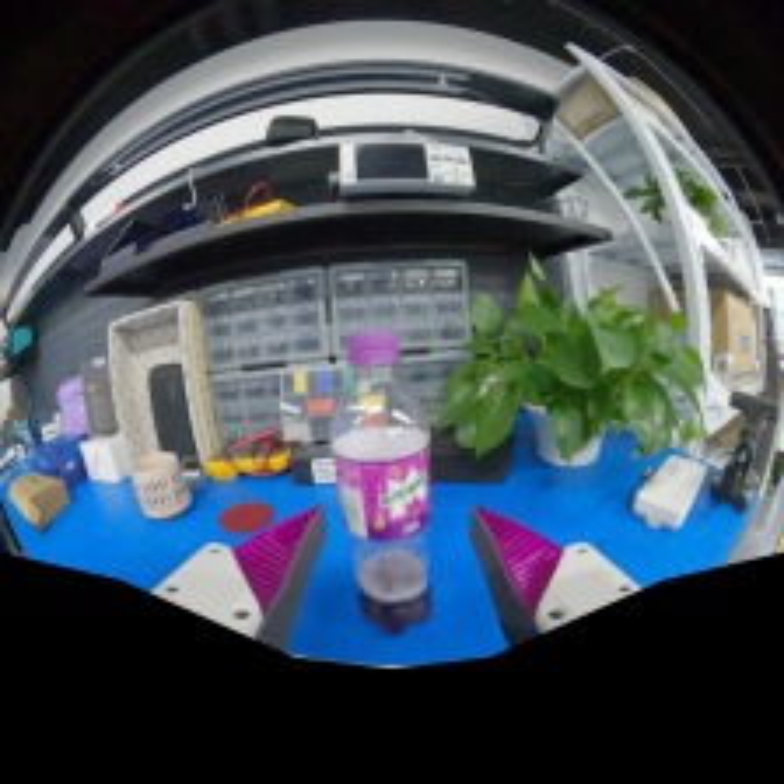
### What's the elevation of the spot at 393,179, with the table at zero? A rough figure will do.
~47 cm.

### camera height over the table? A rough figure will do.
~24 cm.

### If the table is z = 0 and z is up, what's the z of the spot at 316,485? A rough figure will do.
~0 cm.

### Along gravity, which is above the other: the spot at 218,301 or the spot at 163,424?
The spot at 218,301.

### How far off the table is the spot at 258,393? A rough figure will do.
~14 cm.

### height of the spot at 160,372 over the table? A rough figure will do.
~22 cm.

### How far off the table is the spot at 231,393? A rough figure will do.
~15 cm.

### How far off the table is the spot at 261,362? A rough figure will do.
~21 cm.

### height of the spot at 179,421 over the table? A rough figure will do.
~12 cm.

